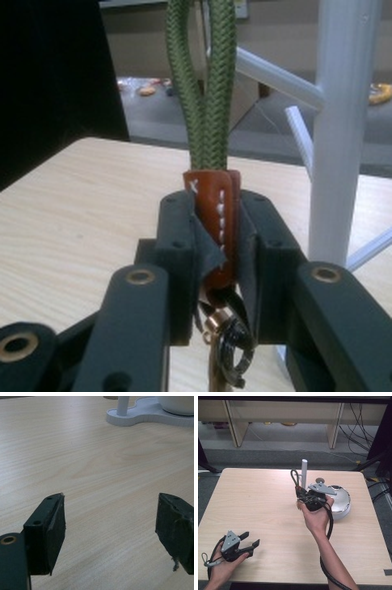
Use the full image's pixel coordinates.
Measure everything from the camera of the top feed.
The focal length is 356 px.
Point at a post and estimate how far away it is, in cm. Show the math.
Pixel: (340, 123)
Endpoints: (314, 130), (363, 133)
Apparent size = √((363 - 314)² + (133 - 130)²) = 49 px
Actual size ≈ 1.9 cm
Depth = focal length × actual size / apparent size = 356 × 1.9 / 49 = 13.8 cm
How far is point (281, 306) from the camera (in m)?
0.08
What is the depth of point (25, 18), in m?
1.01
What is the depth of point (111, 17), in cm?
166.6
